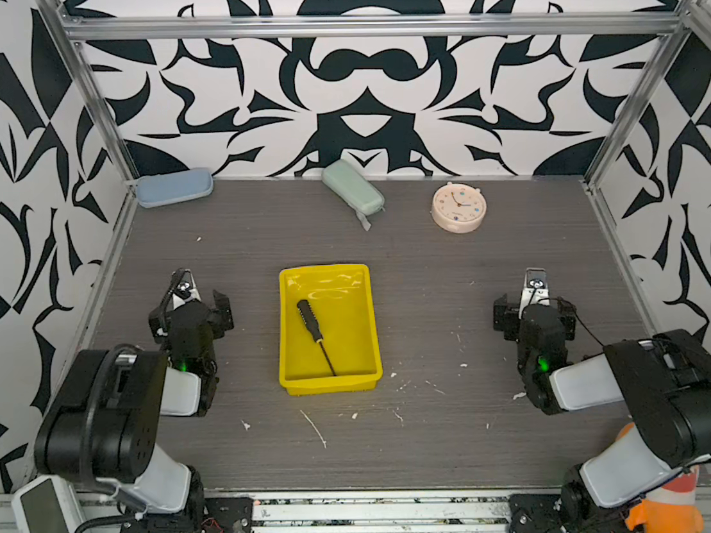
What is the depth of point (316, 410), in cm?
86.9
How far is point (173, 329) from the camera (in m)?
0.71
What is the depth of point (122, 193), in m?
1.27
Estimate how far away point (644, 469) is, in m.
0.54
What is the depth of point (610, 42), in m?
1.00
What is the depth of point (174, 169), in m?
1.23
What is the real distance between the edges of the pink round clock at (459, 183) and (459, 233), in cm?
13.4
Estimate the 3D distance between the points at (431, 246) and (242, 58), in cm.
58.9
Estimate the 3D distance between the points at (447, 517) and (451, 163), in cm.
79.4
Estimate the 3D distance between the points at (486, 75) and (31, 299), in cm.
100.8
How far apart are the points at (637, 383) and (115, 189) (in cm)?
117.0
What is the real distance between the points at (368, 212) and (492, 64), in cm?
42.2
